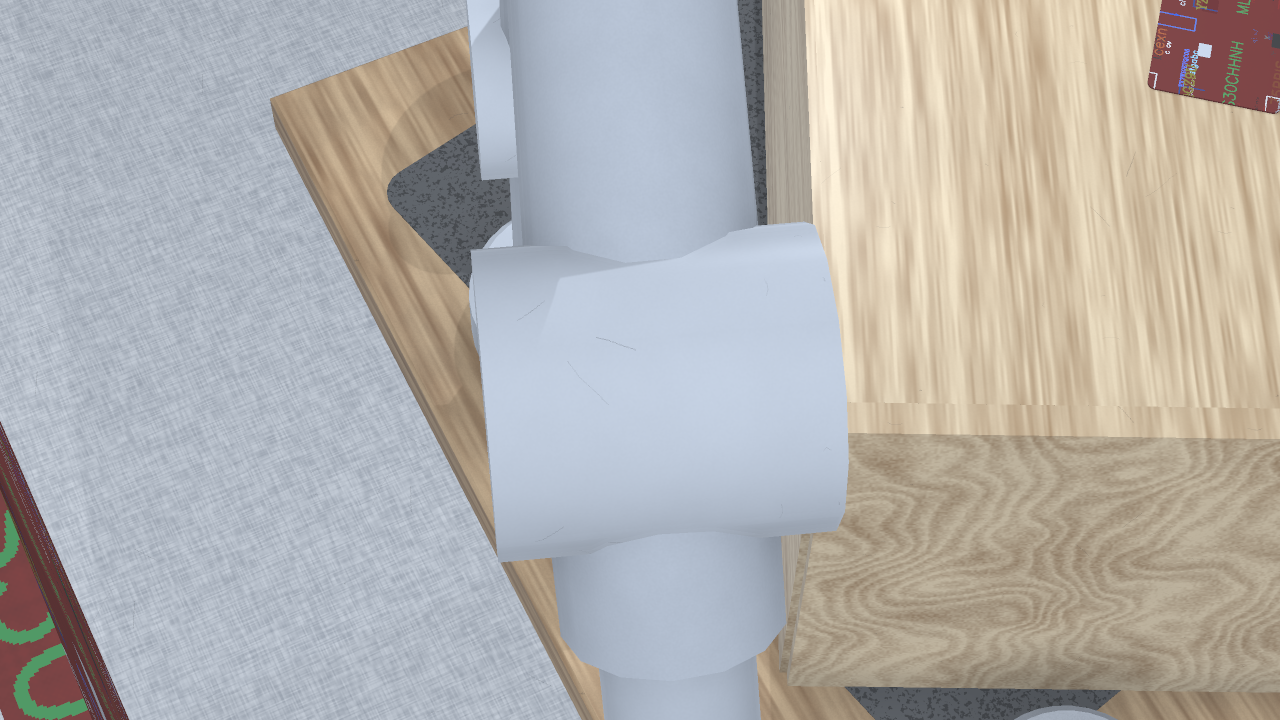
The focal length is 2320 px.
What's the camera's distance to the spot at (x=887, y=35) in centimeters? 95.7cm
What's the camera's distance to the spot at (x=472, y=501) in centimeters? 111.9cm
What's the camera's distance to the spot at (x=547, y=607) in centimeters? 107.0cm
What's the camera's distance to the spot at (x=1235, y=648) in centimeters? 101.3cm
What's the camera's distance to the spot at (x=12, y=47) in centimeters? 217.4cm
What's the camera's distance to the spot at (x=1201, y=505) in centimeters? 90.2cm
If I'm looking through this camera, how far away is the spot at (x=746, y=179) in centimeters? 61.0cm
Please determine how far apart the spot at (x=12, y=47) and the spot at (x=746, y=179) are. (in centimeters) 169.8cm
